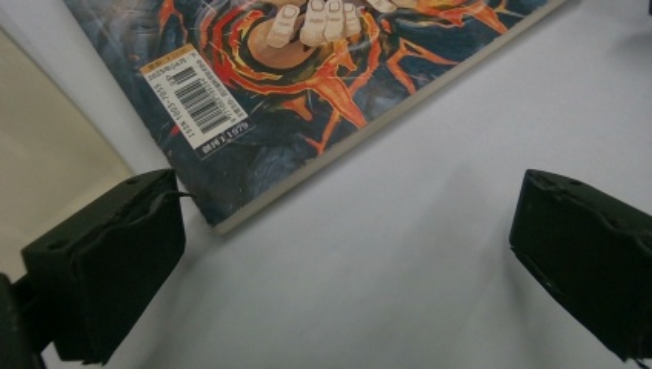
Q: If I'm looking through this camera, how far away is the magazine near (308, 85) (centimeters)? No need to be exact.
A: 12 cm, roughly.
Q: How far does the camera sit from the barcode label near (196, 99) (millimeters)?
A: That's 117 mm.
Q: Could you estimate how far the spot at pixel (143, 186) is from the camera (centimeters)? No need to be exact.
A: I'd say 7 cm.
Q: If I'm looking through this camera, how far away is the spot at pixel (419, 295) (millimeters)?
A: I'd estimate 96 mm.
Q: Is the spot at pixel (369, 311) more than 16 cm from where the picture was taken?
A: No.
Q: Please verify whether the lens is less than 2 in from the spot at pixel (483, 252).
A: No.
